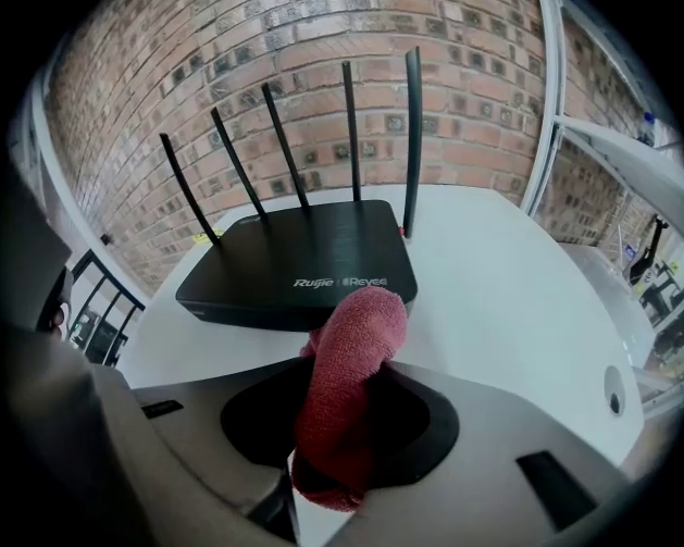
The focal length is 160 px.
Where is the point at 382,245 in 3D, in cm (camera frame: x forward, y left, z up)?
(15.0, -3.8, 2.7)

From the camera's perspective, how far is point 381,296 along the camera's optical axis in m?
0.098

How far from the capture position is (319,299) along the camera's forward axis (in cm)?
11.8

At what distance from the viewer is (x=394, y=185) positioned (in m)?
0.389

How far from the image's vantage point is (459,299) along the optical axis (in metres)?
0.149

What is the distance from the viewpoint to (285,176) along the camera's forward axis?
1.308 ft

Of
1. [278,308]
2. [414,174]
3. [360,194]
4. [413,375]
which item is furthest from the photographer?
[360,194]

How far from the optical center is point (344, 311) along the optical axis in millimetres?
91

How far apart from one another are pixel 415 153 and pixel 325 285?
0.152 meters

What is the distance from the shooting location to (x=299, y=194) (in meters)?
0.237

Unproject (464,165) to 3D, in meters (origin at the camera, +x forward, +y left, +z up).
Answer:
(0.327, -0.324, 0.286)

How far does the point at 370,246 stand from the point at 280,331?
0.120m

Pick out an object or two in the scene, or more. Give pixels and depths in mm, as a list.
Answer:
- folded red cloth (347, 377): 71 mm
- black router (301, 263): 147 mm

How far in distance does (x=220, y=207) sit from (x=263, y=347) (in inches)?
21.90

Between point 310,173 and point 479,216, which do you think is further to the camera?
point 310,173

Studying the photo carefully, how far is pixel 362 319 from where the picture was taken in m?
0.086

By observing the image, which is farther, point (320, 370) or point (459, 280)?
point (459, 280)

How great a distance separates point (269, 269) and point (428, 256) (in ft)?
0.622
